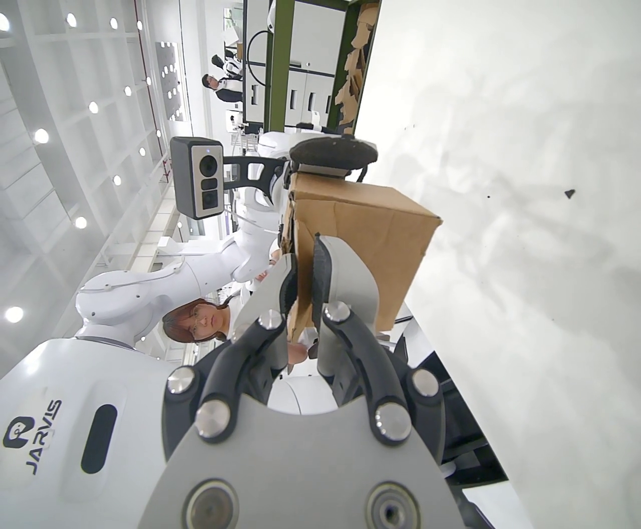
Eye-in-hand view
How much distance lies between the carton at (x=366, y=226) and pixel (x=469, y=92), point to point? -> around 27.5 centimeters
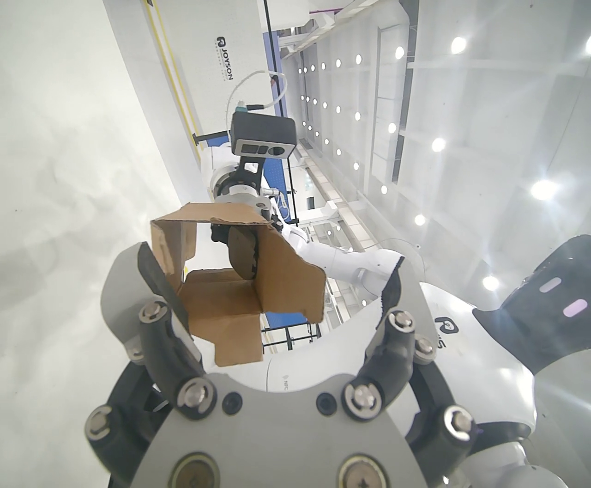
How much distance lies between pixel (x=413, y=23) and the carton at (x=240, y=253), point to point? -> around 592.2 centimeters
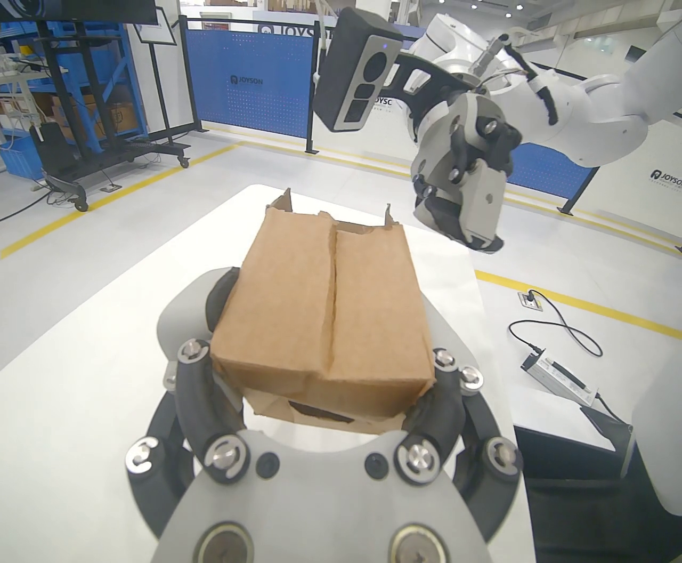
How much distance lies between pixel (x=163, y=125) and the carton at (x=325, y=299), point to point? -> around 368.4 centimeters
